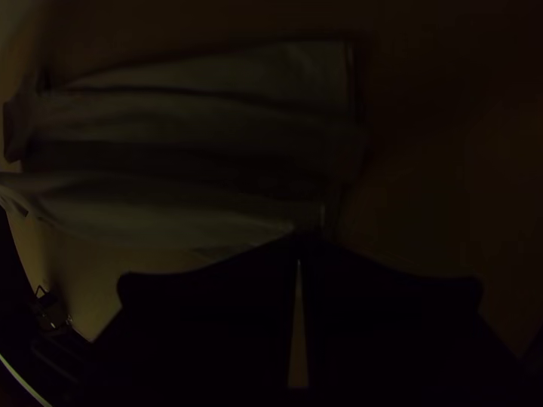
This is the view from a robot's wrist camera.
If I'm looking through this camera, how far away is the t-shirt at (188, 210)? [centimetres] A rough figure will do.
About 18 centimeters

Give the depth of point (130, 204) relative to the camera. [centimetres] A rough figure will do.
About 19 centimeters

Say which is more distant from the camera: point (126, 215) or point (265, 194).
Point (126, 215)

What's the depth of point (171, 200) in this frame? [centimetres] A rough figure will do.
About 18 centimeters

How far does point (127, 172) lie from the point of view of this shot? [centimetres] A rough figure will do.
About 19 centimeters

Is point (230, 134) more than 33 centimeters from where the picture was taken?
No

what is distance of point (434, 162) to the camera
[centimetres] A rough figure will do.
About 16 centimeters

